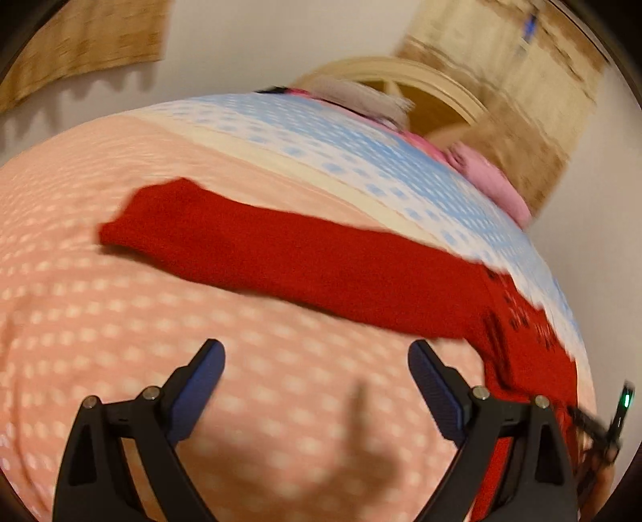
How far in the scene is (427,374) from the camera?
0.292 ft

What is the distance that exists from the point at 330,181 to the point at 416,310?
0.22 metres

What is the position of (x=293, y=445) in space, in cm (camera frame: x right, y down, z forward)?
(-1.1, 9.0, 10.9)

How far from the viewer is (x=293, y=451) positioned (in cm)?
10.6

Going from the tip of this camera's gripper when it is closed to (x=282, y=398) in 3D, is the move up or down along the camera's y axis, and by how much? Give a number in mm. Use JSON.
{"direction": "down", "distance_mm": 34}

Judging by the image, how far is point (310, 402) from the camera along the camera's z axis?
0.424 feet

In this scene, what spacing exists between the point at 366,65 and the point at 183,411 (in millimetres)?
1913

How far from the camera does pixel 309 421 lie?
0.396ft

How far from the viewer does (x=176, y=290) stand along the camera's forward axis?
0.15 metres

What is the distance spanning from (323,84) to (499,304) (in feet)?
5.05

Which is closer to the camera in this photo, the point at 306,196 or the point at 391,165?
the point at 306,196

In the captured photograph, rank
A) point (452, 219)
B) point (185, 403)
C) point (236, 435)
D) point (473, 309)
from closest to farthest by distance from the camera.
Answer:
point (185, 403)
point (236, 435)
point (473, 309)
point (452, 219)

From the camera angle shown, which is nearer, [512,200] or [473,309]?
[473,309]

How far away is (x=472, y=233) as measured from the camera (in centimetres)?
44.0

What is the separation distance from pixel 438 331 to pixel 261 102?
2.680ft

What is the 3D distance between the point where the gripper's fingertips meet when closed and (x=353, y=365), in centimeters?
4.4

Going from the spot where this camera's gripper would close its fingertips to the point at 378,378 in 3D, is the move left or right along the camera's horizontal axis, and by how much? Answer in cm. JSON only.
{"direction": "right", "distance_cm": 4.4}

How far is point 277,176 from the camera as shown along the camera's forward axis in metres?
0.30

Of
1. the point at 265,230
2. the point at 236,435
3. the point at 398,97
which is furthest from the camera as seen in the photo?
the point at 398,97

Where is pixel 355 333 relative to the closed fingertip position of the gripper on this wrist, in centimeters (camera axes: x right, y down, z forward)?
(3.0, 0.8, 4.5)

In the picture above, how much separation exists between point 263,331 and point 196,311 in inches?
1.76

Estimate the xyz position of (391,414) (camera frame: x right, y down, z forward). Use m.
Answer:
(0.051, 0.091, 0.138)

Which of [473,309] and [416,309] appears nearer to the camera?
[416,309]

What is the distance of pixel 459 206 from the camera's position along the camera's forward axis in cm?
55.8

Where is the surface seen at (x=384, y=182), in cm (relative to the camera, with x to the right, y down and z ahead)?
(12.7, -16.6, 40.9)

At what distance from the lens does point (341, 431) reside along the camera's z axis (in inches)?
4.78

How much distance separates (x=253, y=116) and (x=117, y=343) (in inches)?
22.20
